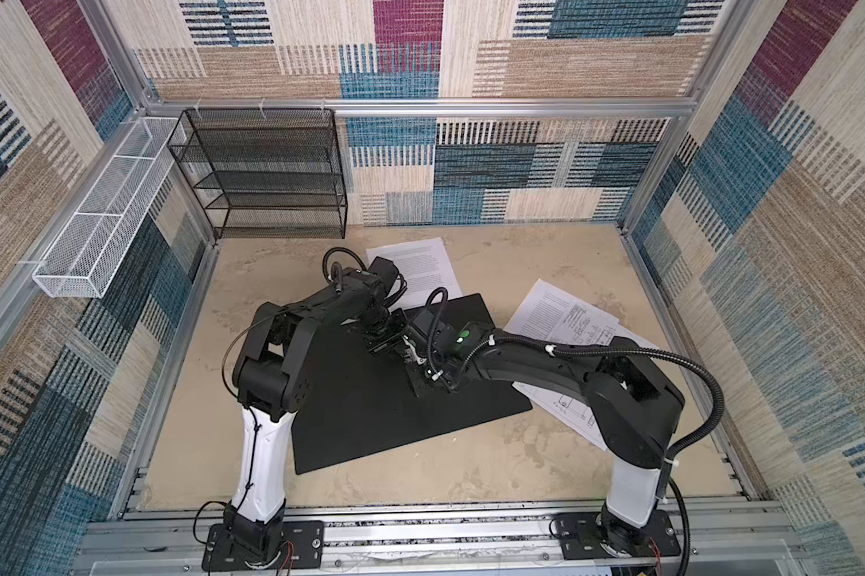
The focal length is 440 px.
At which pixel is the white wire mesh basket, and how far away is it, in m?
(88, 257), 0.720 m
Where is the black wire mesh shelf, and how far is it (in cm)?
(255, 173), 112.6 cm
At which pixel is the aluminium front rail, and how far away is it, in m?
(720, 540), 0.752 m
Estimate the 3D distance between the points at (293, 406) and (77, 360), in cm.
46.9
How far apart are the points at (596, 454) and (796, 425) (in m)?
0.327
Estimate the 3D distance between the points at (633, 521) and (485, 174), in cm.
81.2
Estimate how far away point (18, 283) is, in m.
0.621
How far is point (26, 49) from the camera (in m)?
0.665
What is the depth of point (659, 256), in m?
1.136
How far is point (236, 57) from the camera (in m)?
0.887
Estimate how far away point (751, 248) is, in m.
0.828
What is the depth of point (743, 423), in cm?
86.6
